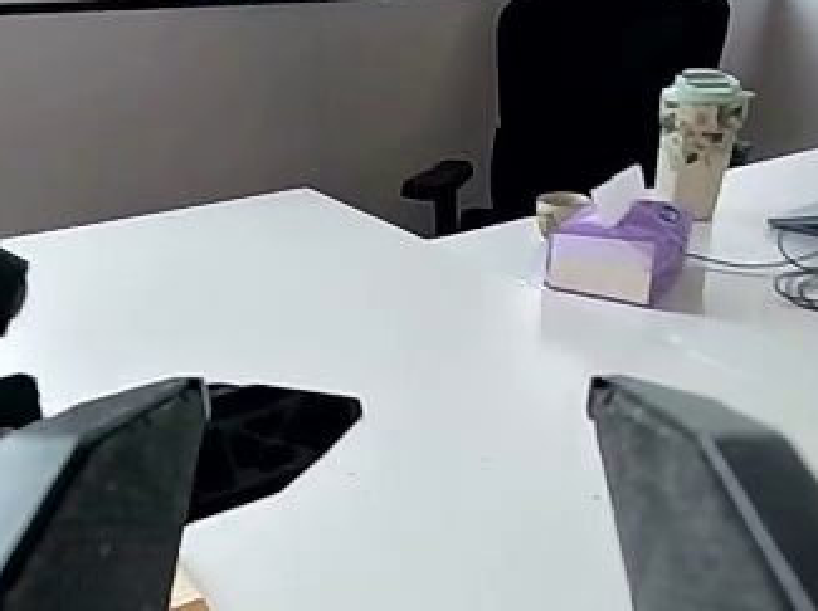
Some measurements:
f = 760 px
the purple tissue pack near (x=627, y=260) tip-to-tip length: 117 mm.
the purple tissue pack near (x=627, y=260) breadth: 75 mm.
